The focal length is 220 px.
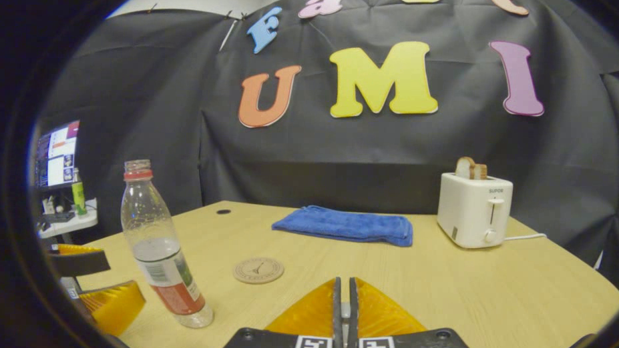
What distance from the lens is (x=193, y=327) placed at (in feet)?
0.552

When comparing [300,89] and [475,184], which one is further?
[300,89]

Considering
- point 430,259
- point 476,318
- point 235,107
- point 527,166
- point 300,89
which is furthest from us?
point 235,107

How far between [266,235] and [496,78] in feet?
2.965

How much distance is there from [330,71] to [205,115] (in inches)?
34.29

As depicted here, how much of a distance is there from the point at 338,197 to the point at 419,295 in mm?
596

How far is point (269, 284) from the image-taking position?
0.296m

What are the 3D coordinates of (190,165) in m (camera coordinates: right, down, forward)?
(-0.771, -0.086, 1.274)

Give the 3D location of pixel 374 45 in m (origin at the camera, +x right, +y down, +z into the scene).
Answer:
(0.228, -0.594, 0.711)

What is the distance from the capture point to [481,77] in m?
0.500

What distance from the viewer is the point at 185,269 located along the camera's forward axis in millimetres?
183

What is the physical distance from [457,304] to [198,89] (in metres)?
1.666

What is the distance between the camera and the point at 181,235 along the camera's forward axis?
0.516 m

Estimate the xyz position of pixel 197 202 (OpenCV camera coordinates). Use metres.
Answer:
(-0.746, 0.181, 1.304)

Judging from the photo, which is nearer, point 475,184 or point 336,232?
point 475,184

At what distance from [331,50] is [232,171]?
829 mm

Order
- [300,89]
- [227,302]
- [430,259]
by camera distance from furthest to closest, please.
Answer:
[300,89] > [430,259] > [227,302]

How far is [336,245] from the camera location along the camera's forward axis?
0.445 meters

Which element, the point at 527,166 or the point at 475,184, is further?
the point at 527,166

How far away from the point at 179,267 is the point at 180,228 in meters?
0.500

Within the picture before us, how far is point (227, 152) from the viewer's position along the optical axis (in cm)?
115.3

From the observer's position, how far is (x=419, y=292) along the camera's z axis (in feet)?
0.789

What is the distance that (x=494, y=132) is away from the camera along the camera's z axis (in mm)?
506
